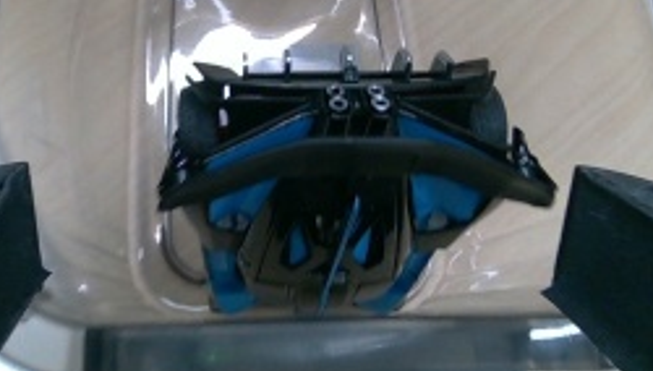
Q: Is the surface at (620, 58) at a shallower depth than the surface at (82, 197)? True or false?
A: False.
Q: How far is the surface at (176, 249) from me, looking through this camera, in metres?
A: 0.234 meters.
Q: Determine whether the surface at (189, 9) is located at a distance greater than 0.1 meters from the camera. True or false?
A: True.
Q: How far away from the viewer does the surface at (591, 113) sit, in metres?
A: 0.280 meters.
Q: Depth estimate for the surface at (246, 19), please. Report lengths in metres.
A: 0.271 meters.
